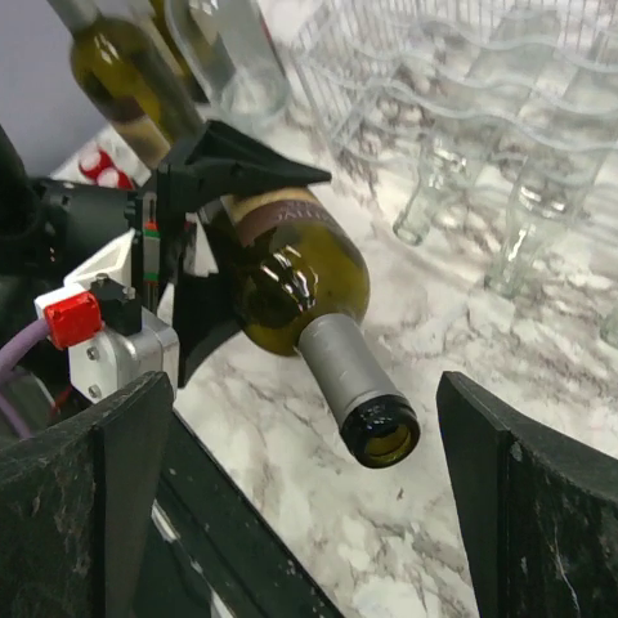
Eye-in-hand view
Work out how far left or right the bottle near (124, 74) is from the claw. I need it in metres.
Looks like 0.160 m left.
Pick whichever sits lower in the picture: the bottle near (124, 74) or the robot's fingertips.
In the picture, the robot's fingertips appear lower than the bottle near (124, 74).
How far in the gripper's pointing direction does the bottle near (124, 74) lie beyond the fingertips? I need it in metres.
0.363 m along the approach axis.
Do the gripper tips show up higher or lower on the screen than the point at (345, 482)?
The gripper tips are higher in the photo.
